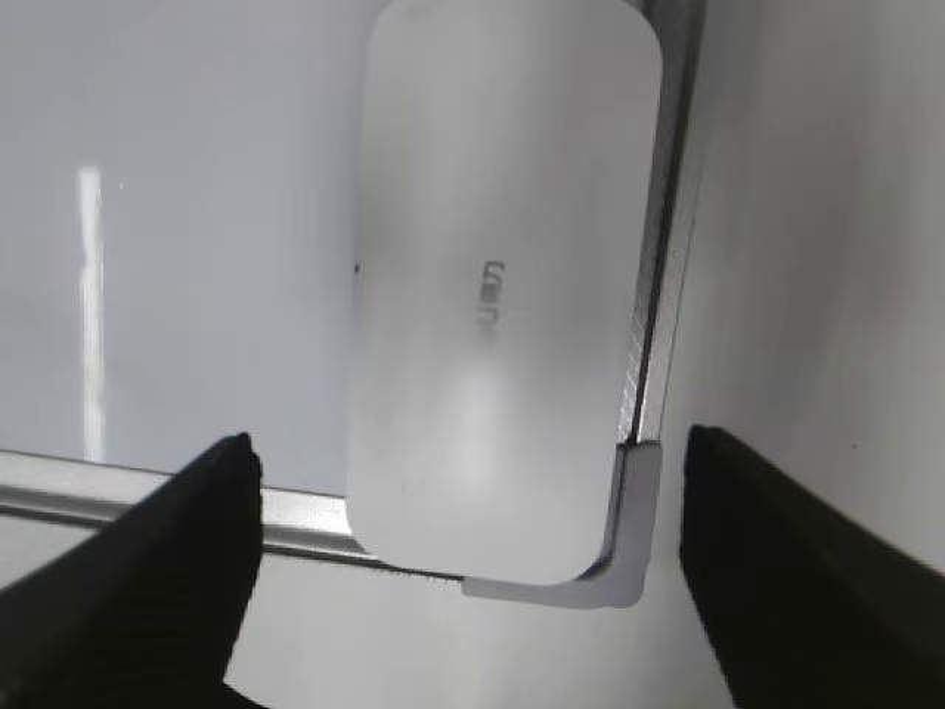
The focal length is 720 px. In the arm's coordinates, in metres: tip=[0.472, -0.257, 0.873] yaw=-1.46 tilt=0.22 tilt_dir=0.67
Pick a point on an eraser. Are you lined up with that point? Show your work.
Eraser: at (493, 281)
Going straight down, the gripper lands at: (489, 384)
Offset right in the picture ~ 0.001 m
Offset up in the picture ~ 0.024 m
Picture right, in the arm's axes = (cos(yaw), sin(yaw)) = (cos(-1.46), sin(-1.46)) = (0.111, -0.994)
Picture up, in the arm's axes = (-sin(yaw), cos(yaw)) = (0.994, 0.111)
Move = offset right * picture right + offset up * picture up = 0.001 * (0.111, -0.994) + 0.024 * (0.994, 0.111) = (0.024, 0.002) m
Goal = tip + move = (0.472, -0.257) + (0.024, 0.002) = (0.496, -0.255) m
Length of the move = sqrt(0.024**2 + 0.002**2) = 0.024 m
Lined up (within 0.02 m)? 0.024 >= 0.02, so no
